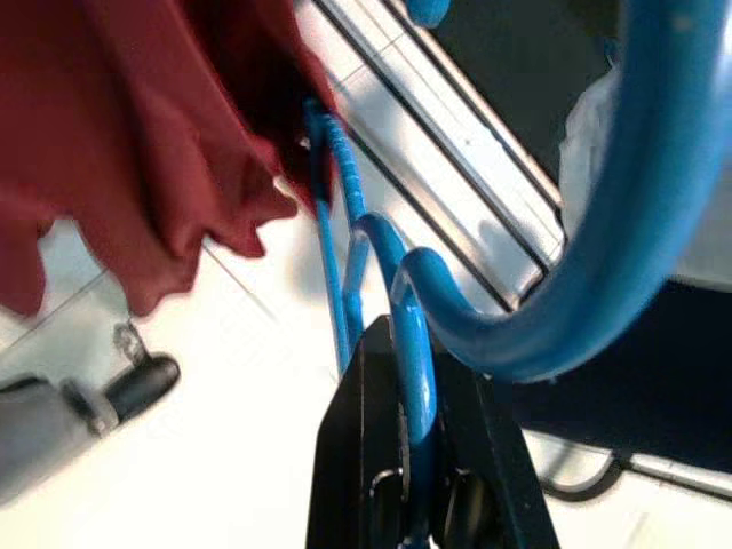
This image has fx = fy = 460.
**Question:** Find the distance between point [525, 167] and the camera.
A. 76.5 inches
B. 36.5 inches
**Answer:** B

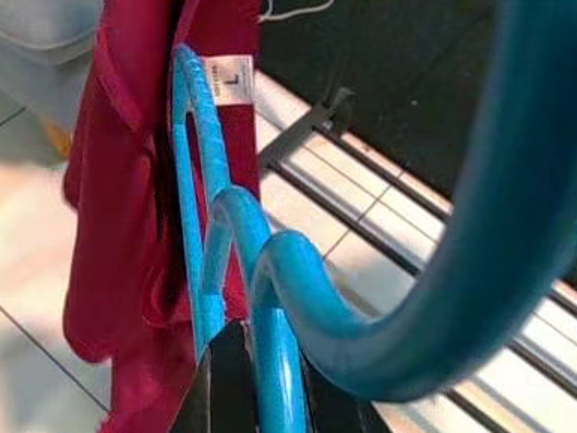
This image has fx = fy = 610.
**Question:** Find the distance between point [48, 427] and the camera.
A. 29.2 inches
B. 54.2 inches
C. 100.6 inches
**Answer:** A

